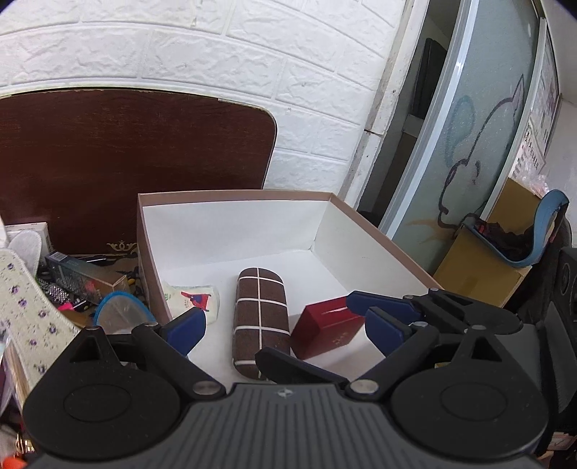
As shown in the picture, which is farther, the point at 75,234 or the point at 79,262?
the point at 75,234

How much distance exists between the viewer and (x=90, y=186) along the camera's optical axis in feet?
0.850

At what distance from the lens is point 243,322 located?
0.892 feet

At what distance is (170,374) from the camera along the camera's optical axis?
0.208 ft

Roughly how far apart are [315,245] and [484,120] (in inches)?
28.05

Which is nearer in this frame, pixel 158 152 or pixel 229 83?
pixel 158 152

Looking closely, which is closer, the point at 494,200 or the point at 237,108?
the point at 237,108

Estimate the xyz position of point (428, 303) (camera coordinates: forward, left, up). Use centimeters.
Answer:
(16.1, -9.8, -4.0)

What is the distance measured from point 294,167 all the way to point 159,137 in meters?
0.236

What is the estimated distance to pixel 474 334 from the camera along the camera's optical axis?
0.076 meters

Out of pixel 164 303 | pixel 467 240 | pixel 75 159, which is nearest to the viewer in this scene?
pixel 164 303

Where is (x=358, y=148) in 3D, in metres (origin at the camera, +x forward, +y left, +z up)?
(0.477, -0.141, 0.184)

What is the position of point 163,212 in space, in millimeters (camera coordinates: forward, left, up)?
(282, 137, 37)

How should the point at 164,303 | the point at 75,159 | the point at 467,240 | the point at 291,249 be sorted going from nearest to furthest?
the point at 164,303 < the point at 75,159 < the point at 291,249 < the point at 467,240

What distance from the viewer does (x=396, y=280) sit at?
34.2cm

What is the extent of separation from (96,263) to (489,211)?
53.37 inches

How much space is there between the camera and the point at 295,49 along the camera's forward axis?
1.037 ft

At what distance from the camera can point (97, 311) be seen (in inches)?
7.67

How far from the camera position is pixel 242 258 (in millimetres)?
404

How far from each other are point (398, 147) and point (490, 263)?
1400 millimetres

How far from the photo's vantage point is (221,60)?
0.284 metres

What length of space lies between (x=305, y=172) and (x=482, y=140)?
0.679 metres

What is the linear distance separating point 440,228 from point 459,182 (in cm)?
18.4
